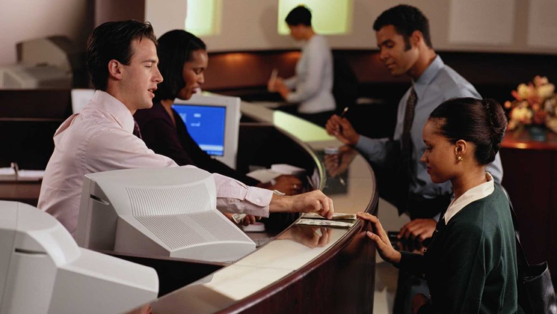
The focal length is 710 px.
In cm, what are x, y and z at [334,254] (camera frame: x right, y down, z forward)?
(14, 24, 177)

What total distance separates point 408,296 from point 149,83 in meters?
1.27

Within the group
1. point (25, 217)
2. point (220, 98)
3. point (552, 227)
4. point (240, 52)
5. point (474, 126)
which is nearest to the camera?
point (25, 217)

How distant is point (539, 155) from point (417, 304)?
10.4 ft

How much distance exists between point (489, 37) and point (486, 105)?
767 cm

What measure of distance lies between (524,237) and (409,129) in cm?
194

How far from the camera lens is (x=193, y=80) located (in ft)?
10.4

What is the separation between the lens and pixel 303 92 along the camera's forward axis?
7.56 m

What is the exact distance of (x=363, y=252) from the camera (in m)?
2.21

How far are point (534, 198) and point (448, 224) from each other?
10.8 ft

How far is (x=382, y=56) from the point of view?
356cm

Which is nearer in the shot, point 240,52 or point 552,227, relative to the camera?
point 552,227

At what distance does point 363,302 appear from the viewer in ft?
7.56

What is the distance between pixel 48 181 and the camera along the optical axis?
2.09 m

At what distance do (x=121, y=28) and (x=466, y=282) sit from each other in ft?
4.11

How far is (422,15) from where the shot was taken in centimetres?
353

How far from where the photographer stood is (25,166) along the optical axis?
4305 millimetres

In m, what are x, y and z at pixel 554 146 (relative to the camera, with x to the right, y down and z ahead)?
(1.85, -0.07, 4.79)

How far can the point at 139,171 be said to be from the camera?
1755mm

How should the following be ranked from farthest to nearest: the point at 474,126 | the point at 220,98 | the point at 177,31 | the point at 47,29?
1. the point at 47,29
2. the point at 220,98
3. the point at 177,31
4. the point at 474,126

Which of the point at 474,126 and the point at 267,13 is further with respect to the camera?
the point at 267,13

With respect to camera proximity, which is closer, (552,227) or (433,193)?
(433,193)

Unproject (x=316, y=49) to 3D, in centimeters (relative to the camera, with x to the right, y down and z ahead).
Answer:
(39, -110, 730)
